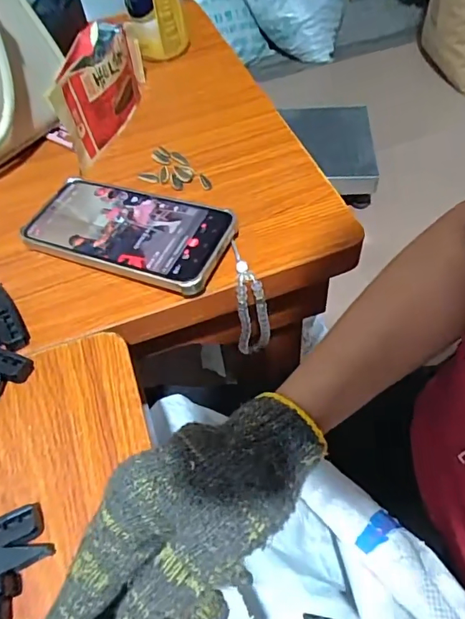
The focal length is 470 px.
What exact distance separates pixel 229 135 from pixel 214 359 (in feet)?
0.787

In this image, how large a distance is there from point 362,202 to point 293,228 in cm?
82.6

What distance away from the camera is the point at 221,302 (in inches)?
14.46

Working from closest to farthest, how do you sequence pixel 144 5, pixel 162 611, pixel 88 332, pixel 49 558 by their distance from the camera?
pixel 162 611 → pixel 49 558 → pixel 88 332 → pixel 144 5

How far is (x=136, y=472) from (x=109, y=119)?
14.39 inches

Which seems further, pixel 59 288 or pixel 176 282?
pixel 59 288

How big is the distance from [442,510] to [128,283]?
10.78 inches

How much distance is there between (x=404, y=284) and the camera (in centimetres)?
28.7

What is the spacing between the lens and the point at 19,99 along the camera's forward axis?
0.432 meters

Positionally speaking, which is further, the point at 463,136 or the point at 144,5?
the point at 463,136

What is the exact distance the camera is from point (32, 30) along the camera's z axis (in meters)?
0.431

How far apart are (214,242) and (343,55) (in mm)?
1733

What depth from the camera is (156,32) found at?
1.739 ft

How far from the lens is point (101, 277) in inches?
14.66

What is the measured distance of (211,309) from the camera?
36.9 cm

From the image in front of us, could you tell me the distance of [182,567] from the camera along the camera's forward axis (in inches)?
7.84

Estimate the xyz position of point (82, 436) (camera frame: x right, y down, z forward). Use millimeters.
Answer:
(-94, 80, 297)

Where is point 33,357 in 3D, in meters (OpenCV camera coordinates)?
(-0.139, 0.034, 0.333)

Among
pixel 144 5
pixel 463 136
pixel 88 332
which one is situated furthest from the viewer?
pixel 463 136

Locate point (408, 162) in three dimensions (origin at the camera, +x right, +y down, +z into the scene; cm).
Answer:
(47.8, -40.0, 128.6)

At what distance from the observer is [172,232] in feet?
1.215

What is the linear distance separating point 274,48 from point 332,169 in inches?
29.19
